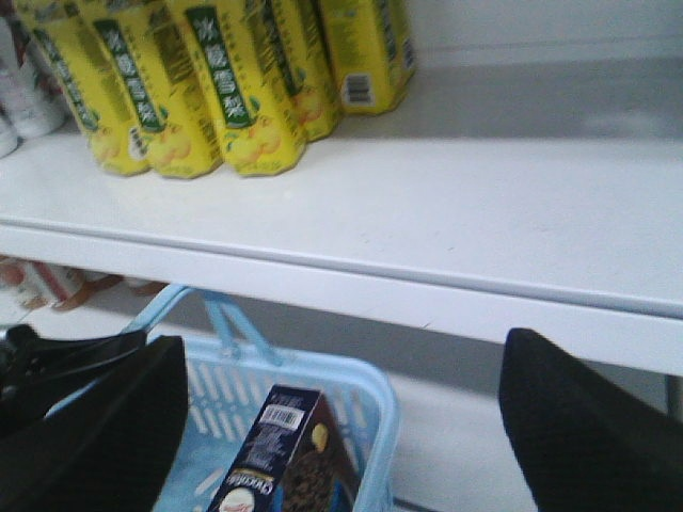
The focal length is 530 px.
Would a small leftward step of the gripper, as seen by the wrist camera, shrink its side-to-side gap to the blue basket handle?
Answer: Yes.
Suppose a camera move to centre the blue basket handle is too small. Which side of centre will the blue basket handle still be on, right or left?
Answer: Left.
